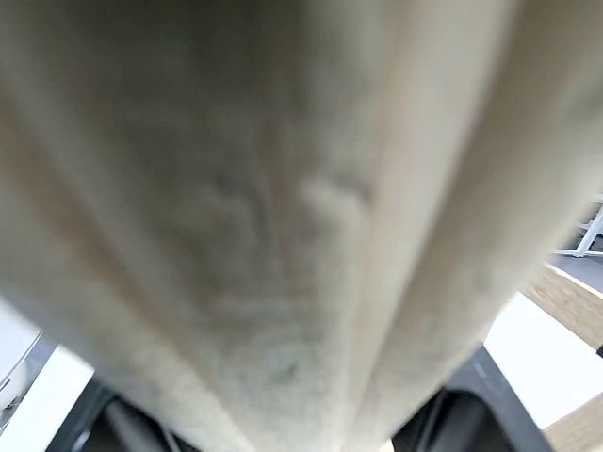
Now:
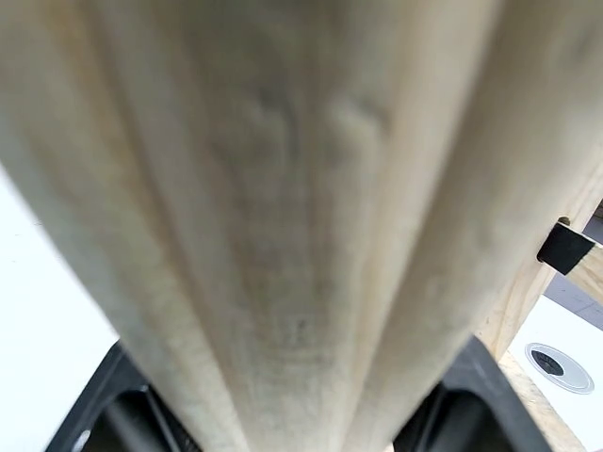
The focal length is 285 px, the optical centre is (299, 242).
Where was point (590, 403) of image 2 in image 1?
out of view
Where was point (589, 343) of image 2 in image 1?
out of view
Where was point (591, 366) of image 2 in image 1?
out of view
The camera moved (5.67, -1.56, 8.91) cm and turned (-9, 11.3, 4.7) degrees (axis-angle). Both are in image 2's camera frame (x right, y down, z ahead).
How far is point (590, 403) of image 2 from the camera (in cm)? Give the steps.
In image 1: out of view, so can't triangulate
Estimated depth ~ 22.0 cm
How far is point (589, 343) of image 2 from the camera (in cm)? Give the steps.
In image 1: out of view, so can't triangulate
Estimated depth ~ 28.3 cm
